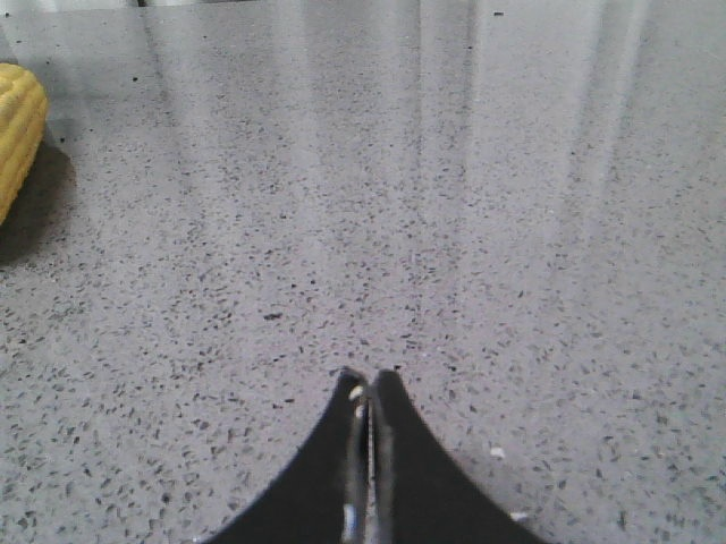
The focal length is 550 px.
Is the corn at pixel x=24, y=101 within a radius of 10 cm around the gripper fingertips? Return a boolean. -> false
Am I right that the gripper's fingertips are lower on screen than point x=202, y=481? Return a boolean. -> false
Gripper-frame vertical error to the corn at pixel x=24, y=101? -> 4.7 cm up
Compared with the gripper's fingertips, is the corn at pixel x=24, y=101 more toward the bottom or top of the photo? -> top
